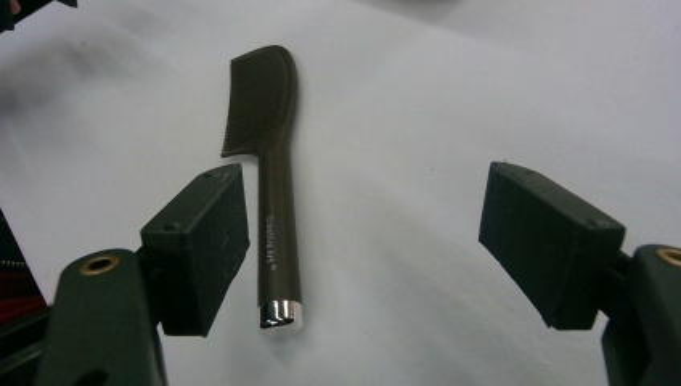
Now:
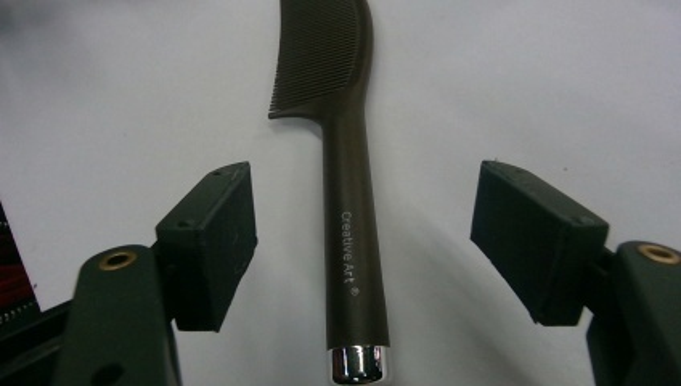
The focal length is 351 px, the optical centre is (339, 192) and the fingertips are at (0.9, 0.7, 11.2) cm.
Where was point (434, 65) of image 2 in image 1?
[343, 103]
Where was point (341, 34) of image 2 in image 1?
[273, 88]
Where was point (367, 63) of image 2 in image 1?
[292, 108]
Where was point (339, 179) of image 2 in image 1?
[266, 194]
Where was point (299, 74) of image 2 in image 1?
[243, 122]
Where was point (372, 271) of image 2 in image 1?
[290, 254]
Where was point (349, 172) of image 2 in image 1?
[273, 189]
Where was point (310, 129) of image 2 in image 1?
[252, 161]
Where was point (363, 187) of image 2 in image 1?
[284, 198]
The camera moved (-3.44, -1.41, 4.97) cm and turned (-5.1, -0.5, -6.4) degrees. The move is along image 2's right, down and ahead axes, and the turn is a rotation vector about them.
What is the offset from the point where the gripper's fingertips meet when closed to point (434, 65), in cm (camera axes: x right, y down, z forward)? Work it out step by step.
In image 1: (343, 103)
Lens distortion: small
Corrected for the turn = (343, 103) rotated by (5.1, 0.5, 6.4) degrees = (358, 70)
Parallax in x = 358 - 434 = -76 px
Pixels from centre = 358 - 339 = 19 px
Depth = (focal length × move right - pixels from centre × move ahead) / parallax = (351 × (-3.44) - 19 × 4.97) / (-76) = (-1207.44 - 94.43) / (-76) = -1301.87 / (-76) = 17.1 cm
Right of the camera = (x - centre x) × depth / focal length = (434 - 339) × 17.1 / 351 = 4.6 cm
Down from the camera = (y - centre y) × depth / focal length = (65 - 192) × 17.1 / 351 = -6.2 cm
From the fingertips = (right, down, depth) - fingertips = (4.6, -6.2, 17.1) - (0.9, 0.7, 11.2) = (3.7, -6.9, 5.9) cm
Between the fingers? no
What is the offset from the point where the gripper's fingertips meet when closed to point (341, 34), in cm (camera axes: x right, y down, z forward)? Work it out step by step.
In image 1: (273, 88)
Lens distortion: small
Corrected for the turn = (273, 88) rotated by (5.1, 0.5, 6.4) degrees = (288, 46)
Parallax in x = 288 - 341 = -53 px
Pixels from centre = 288 - 339 = -51 px
Depth = (focal length × move right - pixels from centre × move ahead) / parallax = (351 × (-3.44) - (-51) × 4.97) / (-53) = (-1207.44 - (-253.47)) / (-53) = -953.97 / (-53) = 18.0 cm
Right of the camera = (x - centre x) × depth / focal length = (341 - 339) × 18.0 / 351 = 0.1 cm
Down from the camera = (y - centre y) × depth / focal length = (34 - 192) × 18.0 / 351 = -8.1 cm
From the fingertips = (right, down, depth) - fingertips = (0.1, -8.1, 18.0) - (0.9, 0.7, 11.2) = (-0.8, -8.8, 6.8) cm
Between the fingers? no
